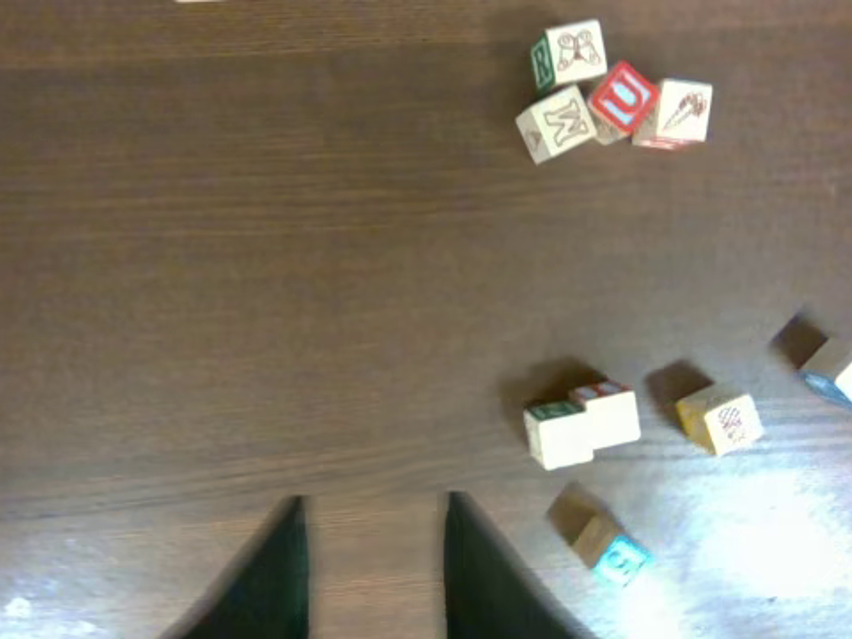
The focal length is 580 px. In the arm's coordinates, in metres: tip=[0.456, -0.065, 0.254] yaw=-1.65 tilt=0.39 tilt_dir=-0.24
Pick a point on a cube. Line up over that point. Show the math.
Cube: pixel (851, 373)
Spot straight below the gripper: (351, 343)
Offset right in the image ≈ 0.302 m
Offset up in the image ≈ -0.015 m
Image right, in the arm's axes = (cos(yaw), sin(yaw)) = (cos(-1.65), sin(-1.65)) = (-0.079, -0.997)
Image up, in the arm's axes = (-sin(yaw), cos(yaw)) = (0.997, -0.079)
Move = offset right × image right + offset up × image up = 0.302 × (-0.079, -0.997) + (-0.015) × (0.997, -0.079) = (-0.039, -0.300) m
Goal = tip + move = (0.456, -0.065) + (-0.039, -0.300) = (0.417, -0.365) m
Length of the move = √((-0.039)² + (-0.300)²) = 0.303 m
Already lined up (within 0.02 m)? 0.303 ≥ 0.02, so no
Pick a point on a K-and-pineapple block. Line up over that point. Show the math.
K-and-pineapple block: pixel (567, 54)
Spot straight below the gripper: (351, 343)
Offset right in the image ≈ 0.117 m
Offset up in the image ≈ 0.165 m
Image right, in the arm's axes = (cos(yaw), sin(yaw)) = (cos(-1.65), sin(-1.65)) = (-0.079, -0.997)
Image up, in the arm's axes = (-sin(yaw), cos(yaw)) = (0.997, -0.079)
Move = offset right × image right + offset up × image up = 0.117 × (-0.079, -0.997) + 0.165 × (0.997, -0.079) = (0.155, -0.130) m
Goal = tip + move = (0.456, -0.065) + (0.155, -0.130) = (0.611, -0.195) m
Length of the move = √(0.155² + (-0.130)²) = 0.202 m
Already lined up (within 0.02 m)? 0.202 ≥ 0.02, so no
